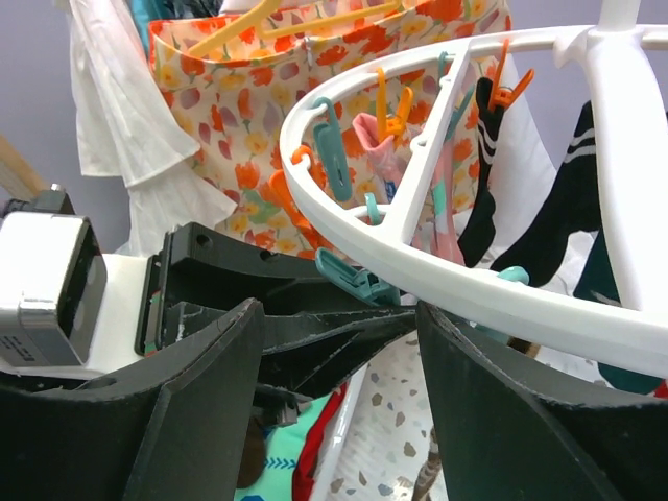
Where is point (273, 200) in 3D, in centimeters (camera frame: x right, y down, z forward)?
(-8.7, -7.1, 52.4)

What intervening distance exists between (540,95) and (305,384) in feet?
1.868

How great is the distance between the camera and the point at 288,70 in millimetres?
417

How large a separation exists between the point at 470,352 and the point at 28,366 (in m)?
0.158

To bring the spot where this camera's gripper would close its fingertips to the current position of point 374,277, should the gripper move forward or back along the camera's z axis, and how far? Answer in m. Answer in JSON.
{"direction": "forward", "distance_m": 0.044}

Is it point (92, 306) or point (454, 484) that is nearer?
point (454, 484)

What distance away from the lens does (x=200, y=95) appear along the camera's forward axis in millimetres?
421

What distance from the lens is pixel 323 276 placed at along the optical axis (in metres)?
0.204

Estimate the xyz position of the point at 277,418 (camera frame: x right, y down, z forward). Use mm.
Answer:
(-35, 85, 217)

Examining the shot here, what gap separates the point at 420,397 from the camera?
0.568 metres

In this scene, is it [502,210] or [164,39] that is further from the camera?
[502,210]

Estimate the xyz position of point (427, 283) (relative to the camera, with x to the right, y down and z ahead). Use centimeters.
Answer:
(2.5, 0.8, 12.1)

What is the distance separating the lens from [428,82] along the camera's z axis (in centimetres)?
48.1

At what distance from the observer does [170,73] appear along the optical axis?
386 millimetres

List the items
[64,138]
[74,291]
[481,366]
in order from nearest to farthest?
[481,366] < [74,291] < [64,138]

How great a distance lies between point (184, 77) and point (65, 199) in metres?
0.287

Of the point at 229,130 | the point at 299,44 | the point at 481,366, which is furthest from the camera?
the point at 229,130

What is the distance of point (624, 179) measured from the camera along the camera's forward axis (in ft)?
0.449

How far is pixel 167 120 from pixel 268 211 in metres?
0.172

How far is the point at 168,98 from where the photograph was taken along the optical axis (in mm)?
413

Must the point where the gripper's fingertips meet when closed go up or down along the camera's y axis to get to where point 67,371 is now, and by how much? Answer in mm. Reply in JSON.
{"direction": "down", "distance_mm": 26}

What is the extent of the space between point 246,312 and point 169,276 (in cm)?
7.0

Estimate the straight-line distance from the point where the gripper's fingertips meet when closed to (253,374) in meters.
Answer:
0.038

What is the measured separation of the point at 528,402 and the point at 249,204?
494 mm

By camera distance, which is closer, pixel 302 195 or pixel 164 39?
pixel 302 195

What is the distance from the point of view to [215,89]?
417 mm

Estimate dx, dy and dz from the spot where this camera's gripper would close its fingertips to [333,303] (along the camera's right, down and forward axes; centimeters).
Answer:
(-0.3, 0.6, 6.1)
